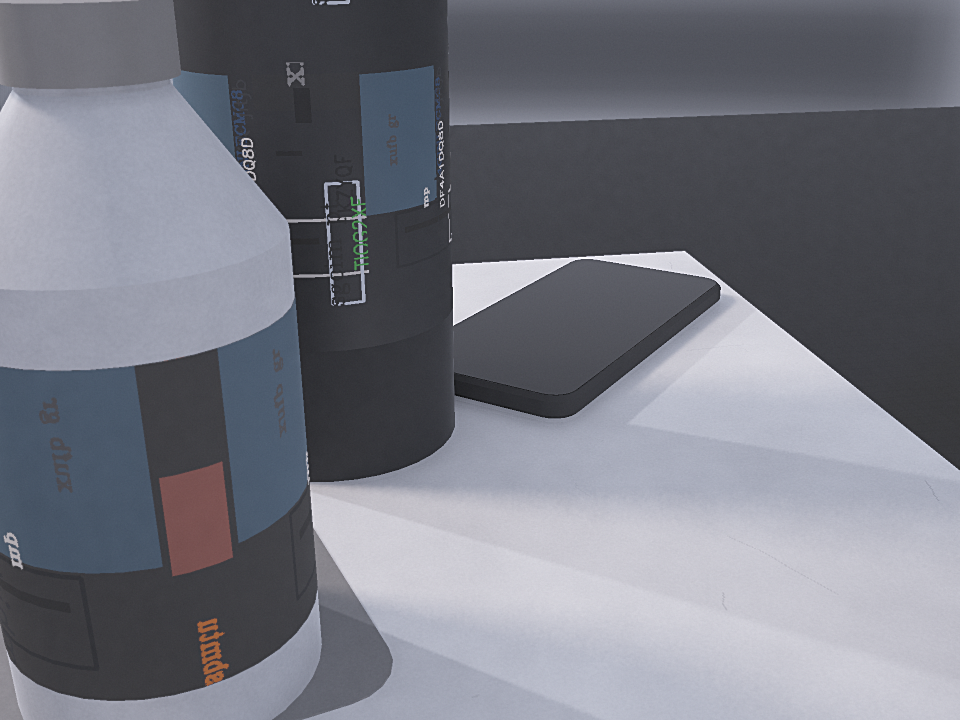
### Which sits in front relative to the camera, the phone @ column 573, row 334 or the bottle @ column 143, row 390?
The bottle

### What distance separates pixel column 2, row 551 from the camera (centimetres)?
Around 19 cm

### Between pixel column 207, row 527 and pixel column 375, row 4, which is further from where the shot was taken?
Pixel column 375, row 4

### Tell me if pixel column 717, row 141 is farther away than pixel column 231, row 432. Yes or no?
Yes

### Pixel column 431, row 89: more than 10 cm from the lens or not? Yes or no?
Yes

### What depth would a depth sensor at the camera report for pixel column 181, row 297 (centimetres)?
Around 17 cm

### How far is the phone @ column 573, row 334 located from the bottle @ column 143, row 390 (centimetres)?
Around 23 cm

